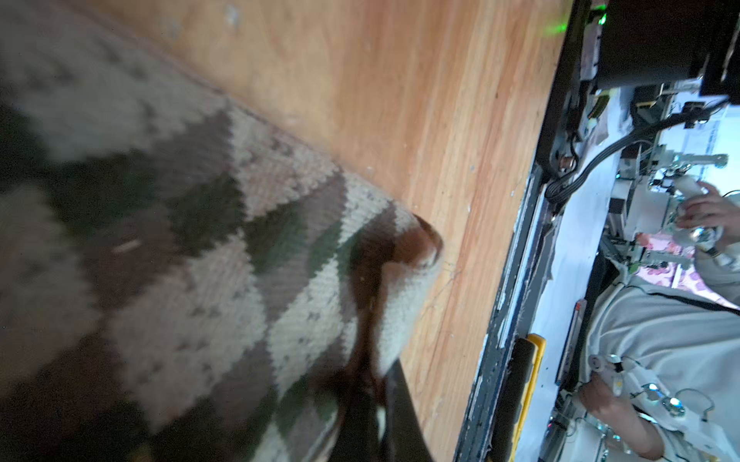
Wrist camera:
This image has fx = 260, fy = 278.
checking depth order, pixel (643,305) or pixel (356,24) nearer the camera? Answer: pixel (356,24)
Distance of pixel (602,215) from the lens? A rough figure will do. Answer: 0.49 metres
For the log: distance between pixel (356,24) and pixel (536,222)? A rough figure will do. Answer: 0.22 metres
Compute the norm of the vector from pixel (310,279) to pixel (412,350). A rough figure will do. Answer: 0.08 metres
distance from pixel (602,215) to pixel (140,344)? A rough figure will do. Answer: 0.65 metres
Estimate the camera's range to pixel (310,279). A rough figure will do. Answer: 0.07 metres
